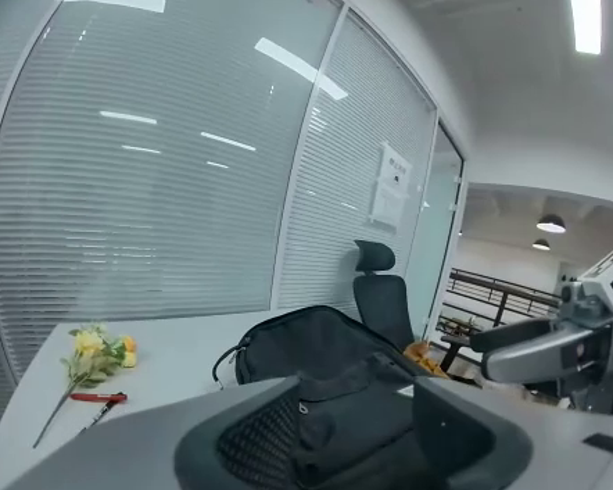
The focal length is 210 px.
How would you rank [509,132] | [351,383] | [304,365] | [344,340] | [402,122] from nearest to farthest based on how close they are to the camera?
[351,383], [304,365], [344,340], [402,122], [509,132]

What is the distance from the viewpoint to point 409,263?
1.557 metres

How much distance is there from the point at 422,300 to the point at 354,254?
4.203 feet

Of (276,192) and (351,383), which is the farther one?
(276,192)

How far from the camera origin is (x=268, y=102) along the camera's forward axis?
75.8 centimetres

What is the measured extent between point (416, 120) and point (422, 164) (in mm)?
327

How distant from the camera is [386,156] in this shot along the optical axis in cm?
114.2

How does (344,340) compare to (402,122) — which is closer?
(344,340)

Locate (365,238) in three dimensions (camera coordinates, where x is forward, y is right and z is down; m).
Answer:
(1.159, 0.331, -0.045)

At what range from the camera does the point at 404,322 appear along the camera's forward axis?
994mm

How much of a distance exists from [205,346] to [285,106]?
2.899 feet

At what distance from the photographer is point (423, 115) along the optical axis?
4.333 ft

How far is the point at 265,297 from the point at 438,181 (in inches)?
71.32

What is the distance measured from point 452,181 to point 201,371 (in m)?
2.518

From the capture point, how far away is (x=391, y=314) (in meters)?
0.950

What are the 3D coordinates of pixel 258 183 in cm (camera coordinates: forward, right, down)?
(80.1, -18.1, -22.9)

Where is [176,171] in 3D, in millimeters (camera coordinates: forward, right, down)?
(641, -415, -239)

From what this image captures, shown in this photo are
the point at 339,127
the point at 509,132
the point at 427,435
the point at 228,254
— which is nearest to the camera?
the point at 427,435

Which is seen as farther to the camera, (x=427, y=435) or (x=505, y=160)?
(x=505, y=160)

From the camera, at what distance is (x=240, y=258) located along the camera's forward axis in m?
0.801

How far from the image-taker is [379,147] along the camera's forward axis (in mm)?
1113

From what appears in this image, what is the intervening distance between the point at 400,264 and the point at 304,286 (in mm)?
805

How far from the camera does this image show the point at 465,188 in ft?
6.386
